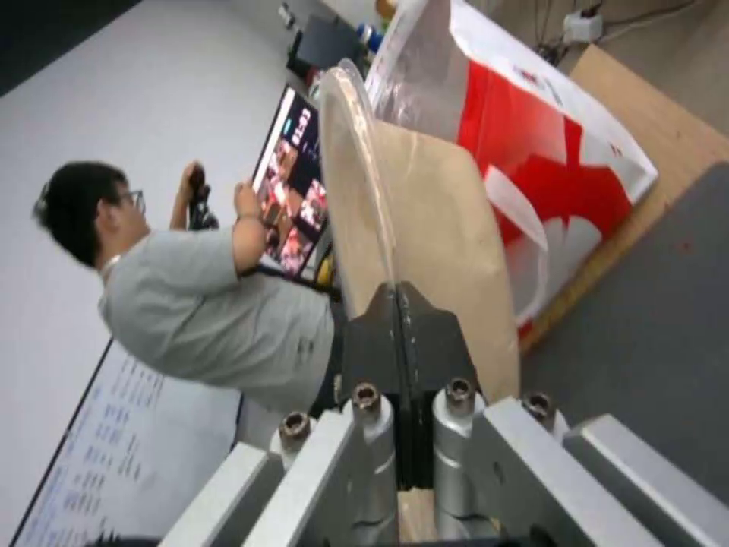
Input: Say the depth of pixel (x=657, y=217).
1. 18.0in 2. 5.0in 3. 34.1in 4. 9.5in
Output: 1
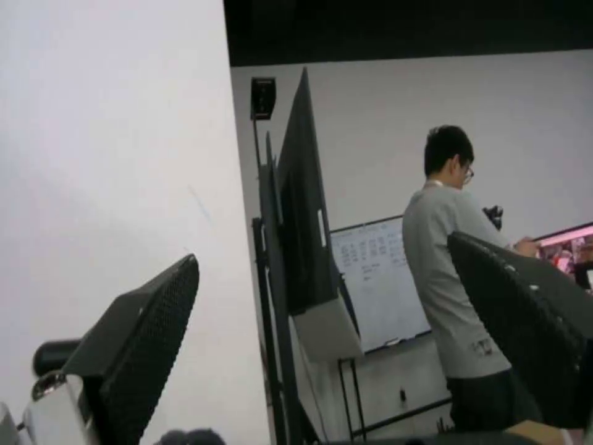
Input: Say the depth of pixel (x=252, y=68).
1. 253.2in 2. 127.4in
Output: 2
